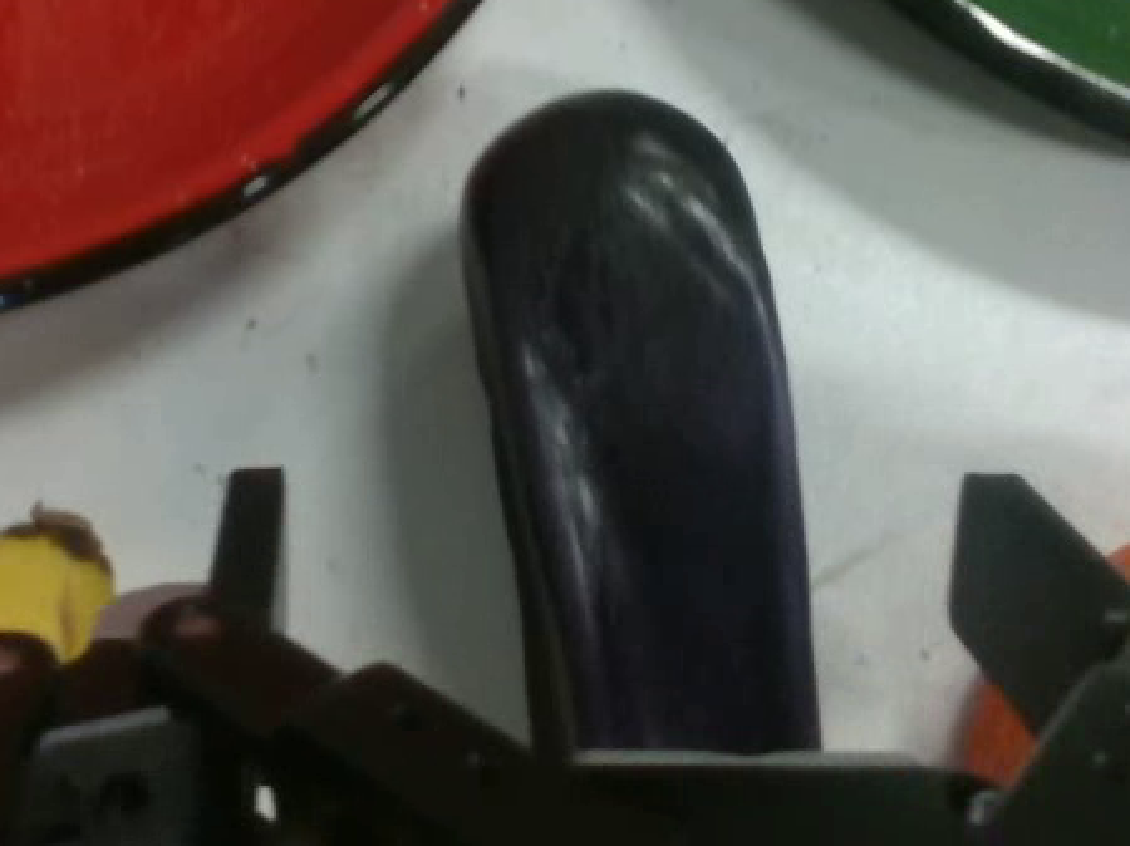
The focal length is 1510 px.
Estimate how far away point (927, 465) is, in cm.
22.6
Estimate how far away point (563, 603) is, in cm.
18.3
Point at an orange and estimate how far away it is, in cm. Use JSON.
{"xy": [995, 731], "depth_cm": 21.0}
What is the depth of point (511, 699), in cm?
22.0
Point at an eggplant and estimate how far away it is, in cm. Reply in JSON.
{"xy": [641, 372], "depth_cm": 19.0}
